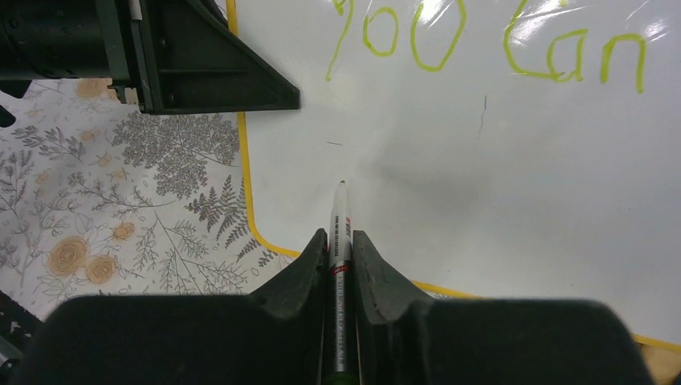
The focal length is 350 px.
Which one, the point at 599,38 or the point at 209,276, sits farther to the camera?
the point at 209,276

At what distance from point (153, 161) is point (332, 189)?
0.752 ft

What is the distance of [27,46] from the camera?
192mm

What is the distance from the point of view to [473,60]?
0.184m

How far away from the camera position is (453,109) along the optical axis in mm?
199

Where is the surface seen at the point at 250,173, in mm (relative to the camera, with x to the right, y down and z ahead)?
(-70, -17, 262)

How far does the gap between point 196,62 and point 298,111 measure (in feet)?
0.216

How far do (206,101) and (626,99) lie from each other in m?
0.227

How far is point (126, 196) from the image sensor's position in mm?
352

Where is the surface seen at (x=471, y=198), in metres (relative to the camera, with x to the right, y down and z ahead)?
(0.082, 0.001, 0.223)

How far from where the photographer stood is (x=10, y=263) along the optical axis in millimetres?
333

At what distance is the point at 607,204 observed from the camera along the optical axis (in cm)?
20.1

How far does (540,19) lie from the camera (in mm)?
167

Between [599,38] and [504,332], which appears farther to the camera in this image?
[599,38]

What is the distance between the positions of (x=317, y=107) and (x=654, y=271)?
9.25 inches

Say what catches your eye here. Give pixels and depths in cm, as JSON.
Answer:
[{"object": "marker", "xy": [340, 225], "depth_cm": 15.3}]

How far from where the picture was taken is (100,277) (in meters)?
0.319

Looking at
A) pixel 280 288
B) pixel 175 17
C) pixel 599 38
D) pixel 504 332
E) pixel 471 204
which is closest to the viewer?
pixel 504 332
